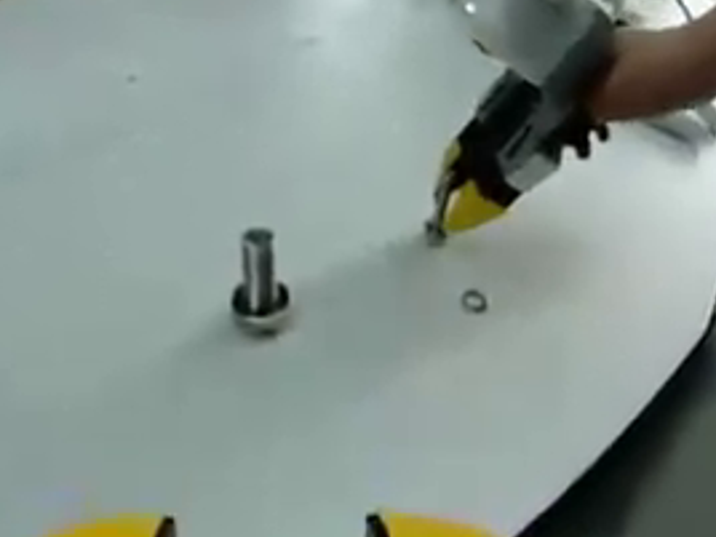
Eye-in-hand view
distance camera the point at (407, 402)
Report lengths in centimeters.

32.3 centimeters.

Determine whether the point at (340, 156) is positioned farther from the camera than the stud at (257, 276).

Yes.

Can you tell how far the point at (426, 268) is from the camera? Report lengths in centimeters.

40.7 centimeters.

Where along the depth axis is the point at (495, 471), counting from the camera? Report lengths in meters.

0.296 meters.

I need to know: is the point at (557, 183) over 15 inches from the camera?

Yes.

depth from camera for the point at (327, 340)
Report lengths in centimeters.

35.0 centimeters.

